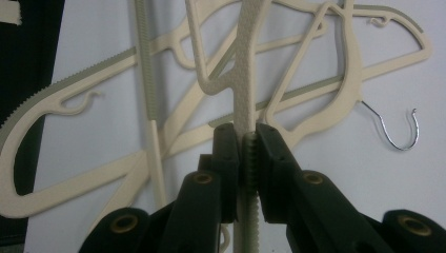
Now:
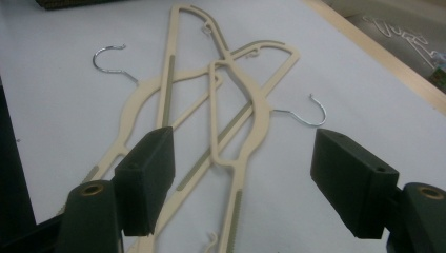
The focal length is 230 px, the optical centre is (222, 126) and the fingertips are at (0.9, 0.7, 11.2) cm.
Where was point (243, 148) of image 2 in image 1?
[304, 123]
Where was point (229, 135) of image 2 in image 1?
[297, 99]
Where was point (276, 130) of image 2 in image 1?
[349, 124]
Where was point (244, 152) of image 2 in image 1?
[302, 128]
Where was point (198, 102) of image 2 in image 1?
[284, 42]
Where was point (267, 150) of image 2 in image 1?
[327, 141]
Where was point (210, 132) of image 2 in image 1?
[279, 84]
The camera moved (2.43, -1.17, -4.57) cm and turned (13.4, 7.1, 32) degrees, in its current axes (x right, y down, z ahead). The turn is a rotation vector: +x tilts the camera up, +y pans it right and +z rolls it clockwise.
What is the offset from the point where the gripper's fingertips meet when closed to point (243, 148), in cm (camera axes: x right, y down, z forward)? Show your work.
Match in image 1: (304, 123)
Lens distortion: small
Without the rotation = (304, 123) rotated by (-13.4, -7.1, -32) degrees = (275, 139)
Shift in x = 275 - 243 = 32 px
Pixels from centre = 275 - 222 = 53 px
Depth = (focal length · move right - pixels from centre · move ahead) / shift = (230 · 2.43 - 53 · (-4.57)) / 32 = (558.9 - (-242.21)) / 32 = 801.11 / 32 = 25.0 cm
Right of the camera = (x - centre x) · depth / focal length = (243 - 222) · 25.0 / 230 = 2.3 cm
Down from the camera = (y - centre y) · depth / focal length = (148 - 126) · 25.0 / 230 = 2.4 cm
From the fingertips = (right, down, depth) - fingertips = (2.3, 2.4, 25.0) - (0.9, 0.7, 11.2) = (1.4, 1.7, 13.8) cm
If I closed now, would that point be between the fingertips? no
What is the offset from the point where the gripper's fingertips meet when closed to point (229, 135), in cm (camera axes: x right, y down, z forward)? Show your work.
Match in image 1: (297, 99)
Lens distortion: small
Without the rotation = (297, 99) rotated by (-13.4, -7.1, -32) degrees = (257, 124)
Shift in x = 257 - 229 = 28 px
Pixels from centre = 257 - 222 = 35 px
Depth = (focal length · move right - pixels from centre · move ahead) / shift = (230 · 2.43 - 35 · (-4.57)) / 28 = (558.9 - (-159.95)) / 28 = 718.85 / 28 = 25.7 cm
Right of the camera = (x - centre x) · depth / focal length = (229 - 222) · 25.7 / 230 = 0.8 cm
Down from the camera = (y - centre y) · depth / focal length = (135 - 126) · 25.7 / 230 = 1.0 cm
From the fingertips = (right, down, depth) - fingertips = (0.8, 1.0, 25.7) - (0.9, 0.7, 11.2) = (-0.1, 0.3, 14.5) cm
If I closed now, would that point be between the fingertips? no
